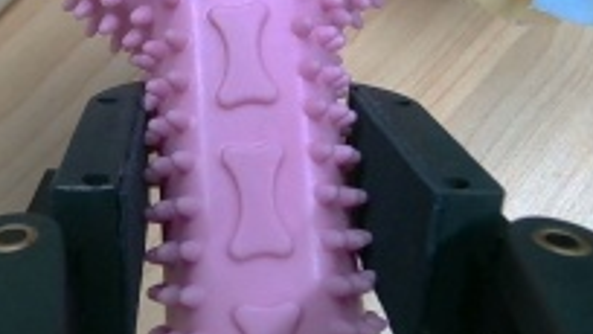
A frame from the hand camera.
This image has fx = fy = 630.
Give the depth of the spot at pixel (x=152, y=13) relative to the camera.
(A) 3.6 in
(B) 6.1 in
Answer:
(A)
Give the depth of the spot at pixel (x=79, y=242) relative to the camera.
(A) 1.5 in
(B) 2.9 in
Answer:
(B)
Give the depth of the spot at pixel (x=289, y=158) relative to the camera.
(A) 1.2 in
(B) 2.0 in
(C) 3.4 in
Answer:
(C)
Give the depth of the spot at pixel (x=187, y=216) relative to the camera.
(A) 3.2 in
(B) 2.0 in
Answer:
(A)
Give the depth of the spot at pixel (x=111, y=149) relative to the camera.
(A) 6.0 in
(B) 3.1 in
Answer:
(B)
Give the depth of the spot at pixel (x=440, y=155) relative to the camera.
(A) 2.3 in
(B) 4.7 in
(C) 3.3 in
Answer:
(C)
